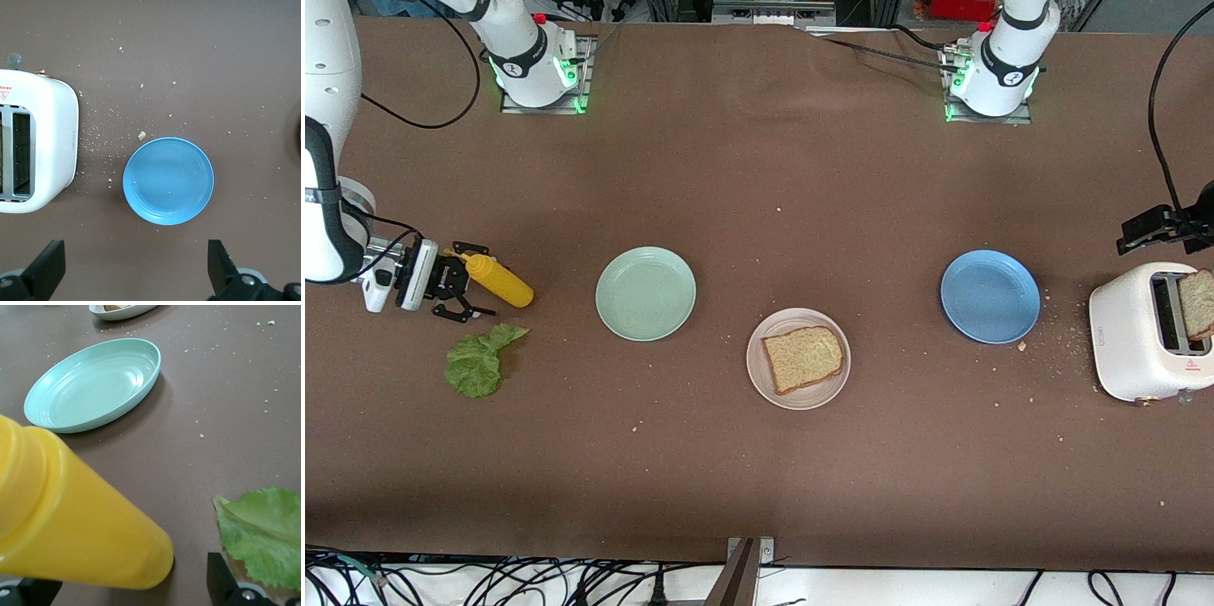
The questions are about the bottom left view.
the green lettuce leaf near (298, 542) fingertip range (centimeters) = 10
tool tip to the mint-green plate near (96, 385) along axis (centimeters) = 23
side shift to align with the mint-green plate near (96, 385) (centimeters; positive means right) = -7
vertical error from the gripper axis to the mint-green plate near (96, 385), wrist view (centimeters; use signs: + is up) = 15
